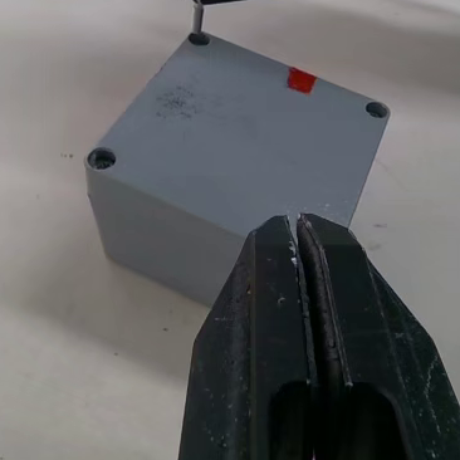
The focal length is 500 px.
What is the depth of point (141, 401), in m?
0.149
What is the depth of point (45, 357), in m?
0.152
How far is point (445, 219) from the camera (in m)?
0.207
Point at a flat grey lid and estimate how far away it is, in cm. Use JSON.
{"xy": [223, 123], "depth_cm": 15.0}
